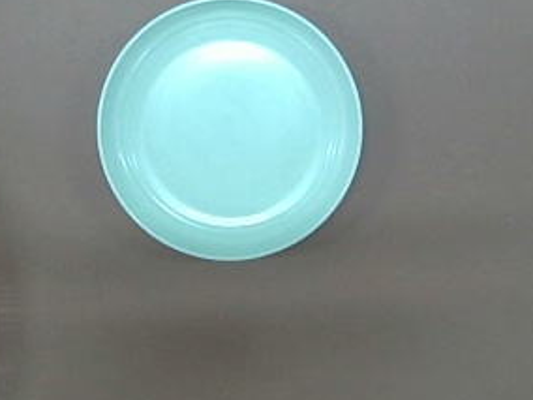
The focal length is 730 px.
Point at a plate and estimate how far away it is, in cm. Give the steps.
Location: (229, 107)
Endpoints: (98, 128), (361, 128)
Size in the image = 361 - 98 = 263 px
Real size ≈ 19.8 cm
Distance = focal length · real size / size in the image = 730 · 19.8 / 263 = 55.0 cm
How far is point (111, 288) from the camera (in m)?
0.585
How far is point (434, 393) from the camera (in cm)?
58.1
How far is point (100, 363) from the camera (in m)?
0.592
